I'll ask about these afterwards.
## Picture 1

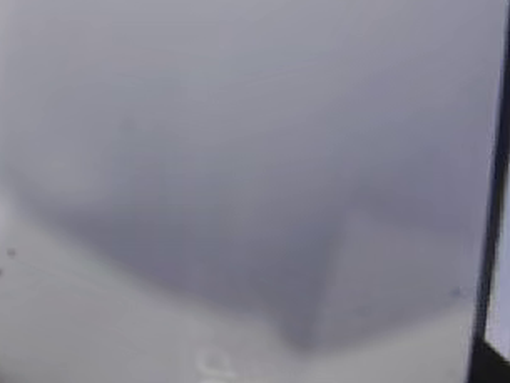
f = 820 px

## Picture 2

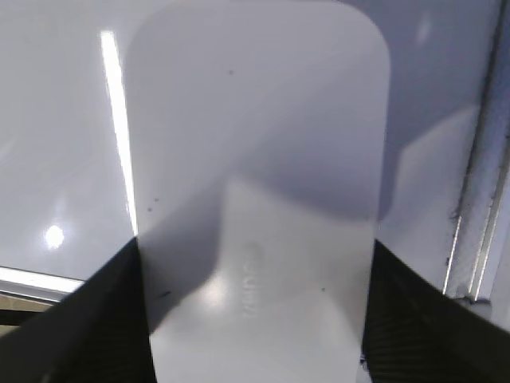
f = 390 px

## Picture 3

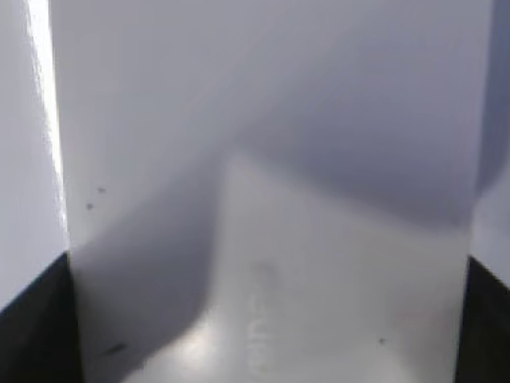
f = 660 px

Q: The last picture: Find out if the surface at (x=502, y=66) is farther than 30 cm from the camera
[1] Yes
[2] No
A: [2]
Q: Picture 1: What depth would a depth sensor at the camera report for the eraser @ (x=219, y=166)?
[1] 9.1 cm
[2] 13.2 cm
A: [1]
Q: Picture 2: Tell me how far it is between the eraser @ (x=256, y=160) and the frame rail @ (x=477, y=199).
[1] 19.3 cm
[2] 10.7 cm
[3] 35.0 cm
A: [2]
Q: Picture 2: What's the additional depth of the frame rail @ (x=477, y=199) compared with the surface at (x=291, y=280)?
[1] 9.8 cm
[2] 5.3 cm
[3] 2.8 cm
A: [2]
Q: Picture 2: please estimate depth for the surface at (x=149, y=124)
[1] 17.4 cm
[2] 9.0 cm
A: [2]
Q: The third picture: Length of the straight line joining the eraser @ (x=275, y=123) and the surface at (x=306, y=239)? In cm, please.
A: 1.8 cm
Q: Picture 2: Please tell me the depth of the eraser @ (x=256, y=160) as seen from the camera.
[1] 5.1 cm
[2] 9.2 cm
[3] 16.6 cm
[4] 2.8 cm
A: [2]
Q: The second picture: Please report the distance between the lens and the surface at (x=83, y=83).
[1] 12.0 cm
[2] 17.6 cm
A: [2]
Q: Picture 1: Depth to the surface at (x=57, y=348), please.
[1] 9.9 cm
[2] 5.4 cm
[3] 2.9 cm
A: [1]
